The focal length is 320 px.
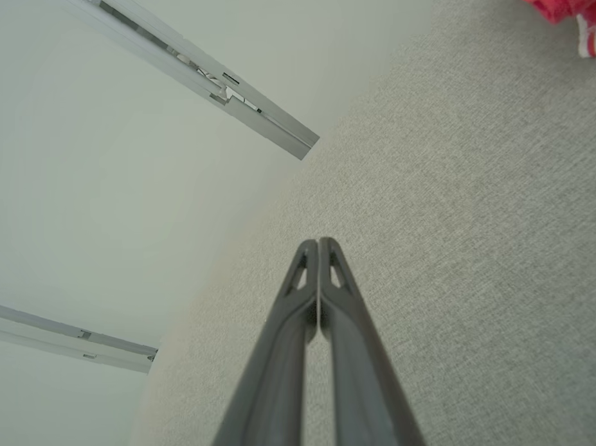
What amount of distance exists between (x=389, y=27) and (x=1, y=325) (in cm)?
140.3

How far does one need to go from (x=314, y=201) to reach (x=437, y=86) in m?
0.158

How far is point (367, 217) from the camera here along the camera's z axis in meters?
0.254

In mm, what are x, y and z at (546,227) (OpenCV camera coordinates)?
(120, 2, 148)

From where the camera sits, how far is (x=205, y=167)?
2.564 feet

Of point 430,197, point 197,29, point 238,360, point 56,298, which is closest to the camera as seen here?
point 430,197

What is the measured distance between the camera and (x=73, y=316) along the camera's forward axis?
3.582 ft

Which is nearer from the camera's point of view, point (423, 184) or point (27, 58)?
point (423, 184)

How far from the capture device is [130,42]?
615 mm

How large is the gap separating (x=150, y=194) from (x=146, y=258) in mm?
234

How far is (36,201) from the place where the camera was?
0.814m

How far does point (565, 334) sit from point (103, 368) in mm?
1311

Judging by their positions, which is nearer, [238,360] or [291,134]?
[238,360]

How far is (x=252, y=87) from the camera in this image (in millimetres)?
675

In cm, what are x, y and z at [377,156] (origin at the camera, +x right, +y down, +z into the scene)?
(7.2, -6.0, 28.5)

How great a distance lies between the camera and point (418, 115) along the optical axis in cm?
26.4

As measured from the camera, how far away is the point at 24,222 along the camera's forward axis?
0.847 metres

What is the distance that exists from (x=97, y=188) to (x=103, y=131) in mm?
161

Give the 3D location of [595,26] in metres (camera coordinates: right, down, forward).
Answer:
(0.169, -0.112, 0.166)

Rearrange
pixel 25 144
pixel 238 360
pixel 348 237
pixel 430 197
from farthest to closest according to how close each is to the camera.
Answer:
pixel 25 144, pixel 238 360, pixel 348 237, pixel 430 197

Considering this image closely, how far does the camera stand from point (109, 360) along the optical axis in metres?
1.104

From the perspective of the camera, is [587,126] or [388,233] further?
[388,233]

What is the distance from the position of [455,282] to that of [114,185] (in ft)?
2.763
